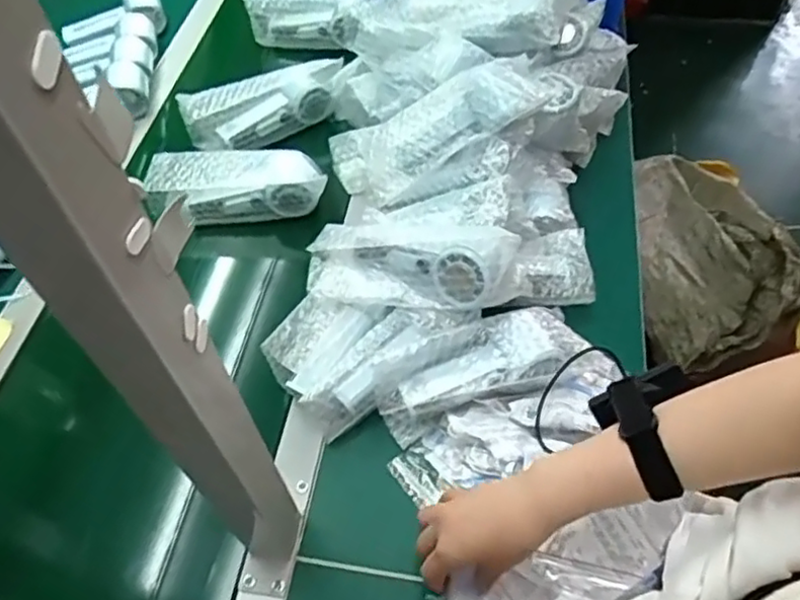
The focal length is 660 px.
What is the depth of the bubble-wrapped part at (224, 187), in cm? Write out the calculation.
Edge pixels: (143, 188), (327, 181)
Physical size ≈ 21.9 cm
Size in pixels = √((327 - 143)² + (188 - 181)²) = 184 px
Distance from the camera = focal length · physical size / size in pixels = 660 · 21.9 / 184 = 78.6 cm
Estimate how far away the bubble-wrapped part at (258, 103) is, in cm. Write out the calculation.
Edge pixels: (178, 106), (342, 66)
Physical size ≈ 22.1 cm
Size in pixels = √((342 - 178)² + (106 - 66)²) = 169 px
Distance from the camera = focal length · physical size / size in pixels = 660 · 22.1 / 169 = 86.3 cm
